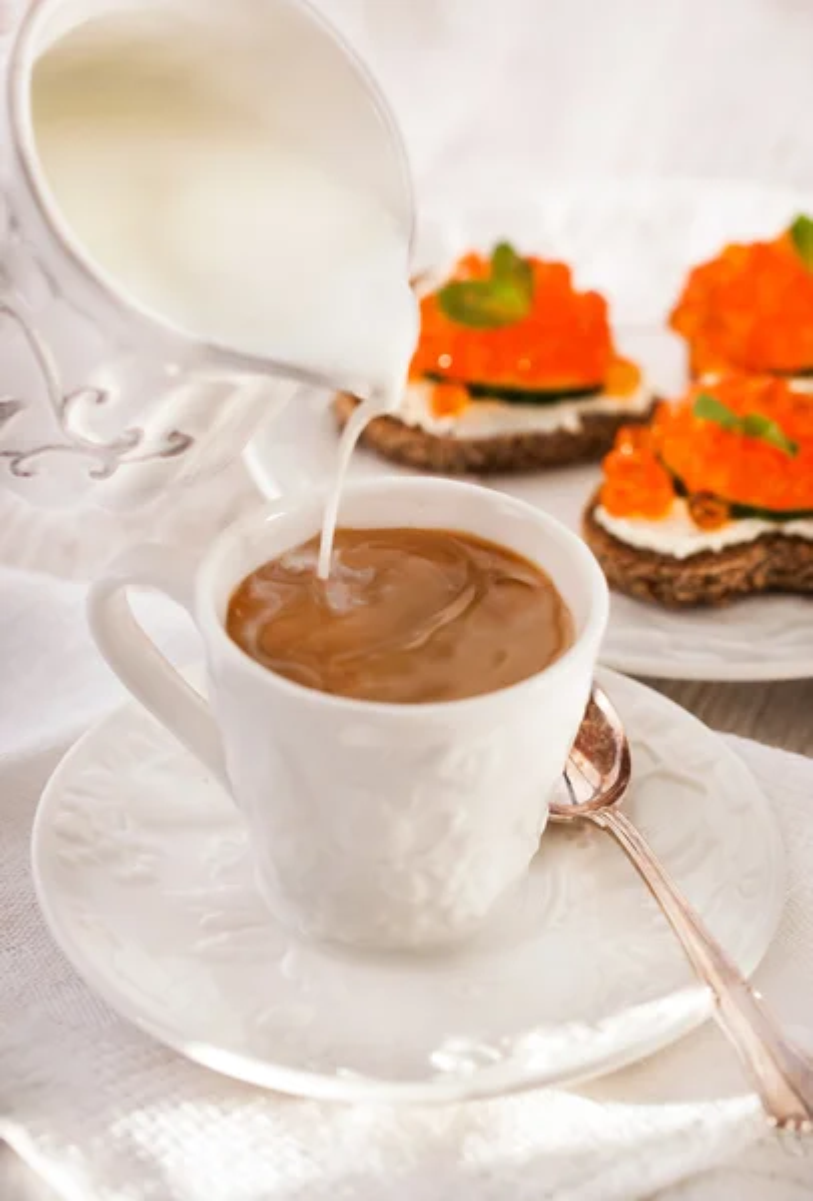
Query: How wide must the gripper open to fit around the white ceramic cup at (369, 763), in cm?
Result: 8.6 cm
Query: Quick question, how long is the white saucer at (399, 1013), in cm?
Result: 13.4 cm
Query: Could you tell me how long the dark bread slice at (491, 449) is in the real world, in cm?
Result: 8.4 cm
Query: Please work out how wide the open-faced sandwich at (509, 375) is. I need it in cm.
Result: 7.6 cm
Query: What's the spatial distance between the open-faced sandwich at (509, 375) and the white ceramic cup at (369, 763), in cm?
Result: 24.2 cm
